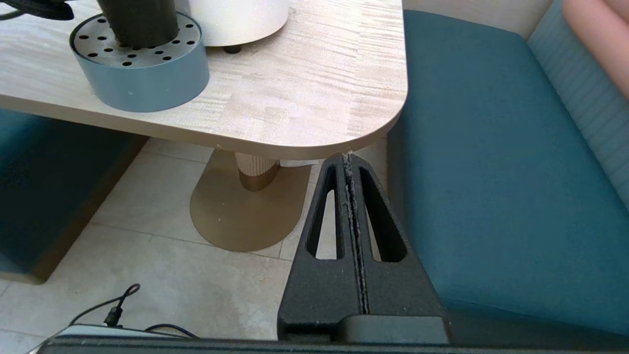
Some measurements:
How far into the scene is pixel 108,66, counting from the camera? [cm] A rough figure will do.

Roughly 27 cm from the viewpoint.

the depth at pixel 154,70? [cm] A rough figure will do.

Around 28 cm.

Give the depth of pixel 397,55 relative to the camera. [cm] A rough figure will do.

I'd say 41 cm.

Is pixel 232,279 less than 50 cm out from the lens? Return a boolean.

False

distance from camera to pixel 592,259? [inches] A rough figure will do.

That's 24 in.

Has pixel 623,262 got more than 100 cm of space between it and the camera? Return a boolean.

False

